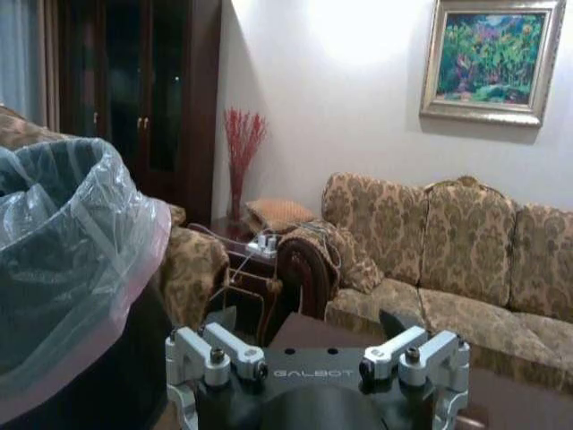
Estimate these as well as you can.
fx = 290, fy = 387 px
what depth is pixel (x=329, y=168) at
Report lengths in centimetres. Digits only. 255.9
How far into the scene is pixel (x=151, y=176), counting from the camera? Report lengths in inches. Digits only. 103.9
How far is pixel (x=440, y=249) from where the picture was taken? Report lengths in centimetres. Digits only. 201.7
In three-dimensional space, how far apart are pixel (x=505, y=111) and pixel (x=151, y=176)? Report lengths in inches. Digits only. 114.2
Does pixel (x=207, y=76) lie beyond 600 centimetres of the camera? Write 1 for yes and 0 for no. 0
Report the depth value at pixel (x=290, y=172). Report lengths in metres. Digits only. 2.674
